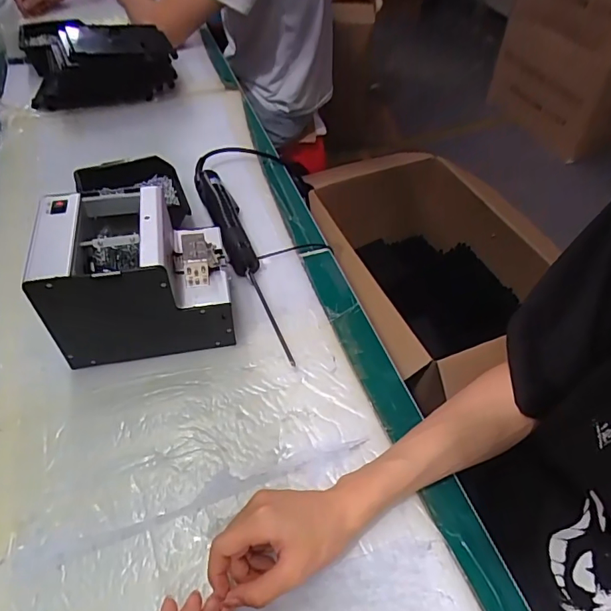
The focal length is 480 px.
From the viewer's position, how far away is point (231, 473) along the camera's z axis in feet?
1.51

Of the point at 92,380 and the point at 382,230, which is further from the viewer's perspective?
the point at 382,230

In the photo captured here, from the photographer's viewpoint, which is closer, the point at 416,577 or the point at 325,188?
the point at 416,577

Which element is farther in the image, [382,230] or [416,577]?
[382,230]

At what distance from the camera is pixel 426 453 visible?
1.368ft

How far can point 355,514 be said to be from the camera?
1.288 feet

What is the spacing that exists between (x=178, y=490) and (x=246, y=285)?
257 millimetres

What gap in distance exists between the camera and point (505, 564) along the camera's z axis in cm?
42.4

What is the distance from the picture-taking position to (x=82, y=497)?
44.3 centimetres

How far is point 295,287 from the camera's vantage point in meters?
0.61

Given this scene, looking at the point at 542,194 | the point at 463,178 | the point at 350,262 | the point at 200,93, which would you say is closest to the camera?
the point at 200,93

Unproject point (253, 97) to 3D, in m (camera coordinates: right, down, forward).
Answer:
(-0.134, -0.534, 1.233)

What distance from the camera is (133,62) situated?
2.755ft

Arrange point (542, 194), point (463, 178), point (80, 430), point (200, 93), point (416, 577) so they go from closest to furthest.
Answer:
1. point (416, 577)
2. point (80, 430)
3. point (200, 93)
4. point (463, 178)
5. point (542, 194)

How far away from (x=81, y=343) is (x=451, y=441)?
375 mm

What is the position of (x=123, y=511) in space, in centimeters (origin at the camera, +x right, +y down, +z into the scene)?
(-16.4, 18.6, 43.4)

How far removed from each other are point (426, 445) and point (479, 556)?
11.0 cm

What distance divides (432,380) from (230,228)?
538mm

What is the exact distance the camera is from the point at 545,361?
40.6cm

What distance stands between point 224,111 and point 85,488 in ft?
2.37

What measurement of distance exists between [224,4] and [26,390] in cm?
88.2

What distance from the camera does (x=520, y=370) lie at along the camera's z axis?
1.405 ft

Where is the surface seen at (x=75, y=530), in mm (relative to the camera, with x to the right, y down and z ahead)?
(-202, 198, 422)
